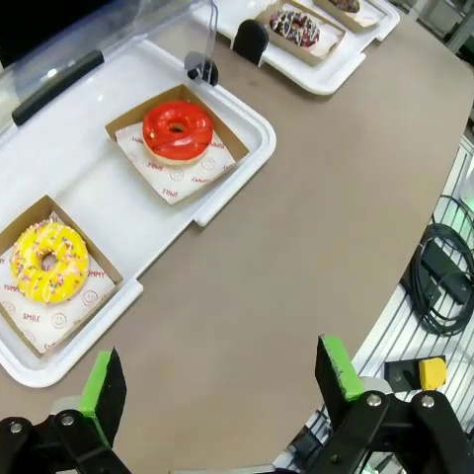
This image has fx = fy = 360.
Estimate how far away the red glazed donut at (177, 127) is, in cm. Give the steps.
Real span: about 8.9 cm
Edge pixels: (143, 132), (212, 132)
Span in the image = 212 - 143 = 69 px
Distance from the camera = focal length * real span / span in the image = 360 * 8.9 / 69 = 46.4 cm
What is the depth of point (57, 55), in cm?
27.8
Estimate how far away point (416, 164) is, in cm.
52.7
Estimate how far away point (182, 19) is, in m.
0.327
